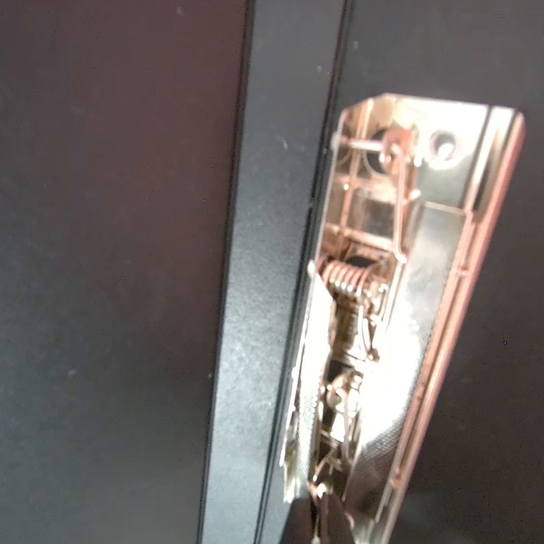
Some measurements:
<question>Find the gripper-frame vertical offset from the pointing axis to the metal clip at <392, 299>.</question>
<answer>5 centimetres up.</answer>
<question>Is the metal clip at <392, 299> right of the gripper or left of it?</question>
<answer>Right.</answer>
